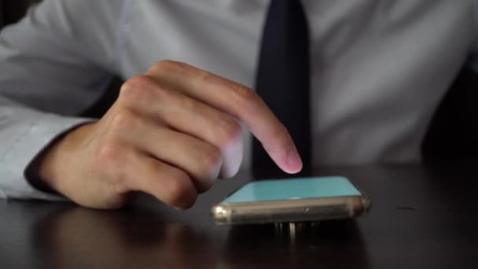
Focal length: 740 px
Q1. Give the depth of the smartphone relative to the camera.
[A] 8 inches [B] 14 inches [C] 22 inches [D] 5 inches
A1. B

